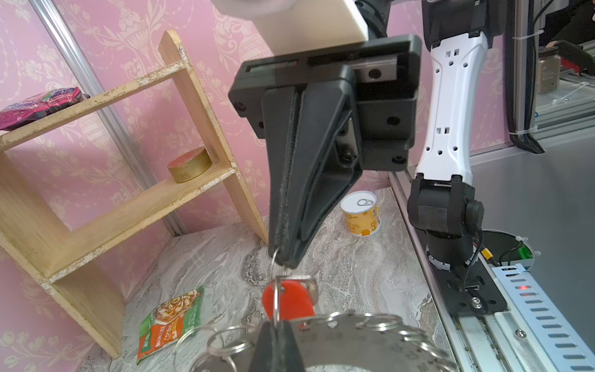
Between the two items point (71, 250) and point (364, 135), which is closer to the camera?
point (364, 135)

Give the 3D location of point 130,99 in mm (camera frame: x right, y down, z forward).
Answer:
(-484, -234, 717)

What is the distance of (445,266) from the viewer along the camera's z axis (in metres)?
0.433

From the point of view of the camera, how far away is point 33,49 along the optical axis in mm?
579

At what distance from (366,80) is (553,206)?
0.535 meters

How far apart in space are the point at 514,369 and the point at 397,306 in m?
0.140

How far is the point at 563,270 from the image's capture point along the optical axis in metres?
0.392

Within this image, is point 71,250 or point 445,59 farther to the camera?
point 71,250

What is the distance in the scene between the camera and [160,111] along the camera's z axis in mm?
727

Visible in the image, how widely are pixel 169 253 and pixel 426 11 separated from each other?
0.832 metres

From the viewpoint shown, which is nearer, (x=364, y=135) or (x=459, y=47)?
(x=364, y=135)

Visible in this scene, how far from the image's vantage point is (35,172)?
0.542 meters

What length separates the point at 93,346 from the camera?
559mm

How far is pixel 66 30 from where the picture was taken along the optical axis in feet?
2.085

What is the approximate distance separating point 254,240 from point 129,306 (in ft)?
1.158

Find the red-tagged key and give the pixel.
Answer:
(291, 298)

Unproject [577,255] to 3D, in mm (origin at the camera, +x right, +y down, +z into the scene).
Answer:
(394, 92, 402)

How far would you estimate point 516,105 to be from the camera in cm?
61.1

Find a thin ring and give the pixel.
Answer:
(274, 269)
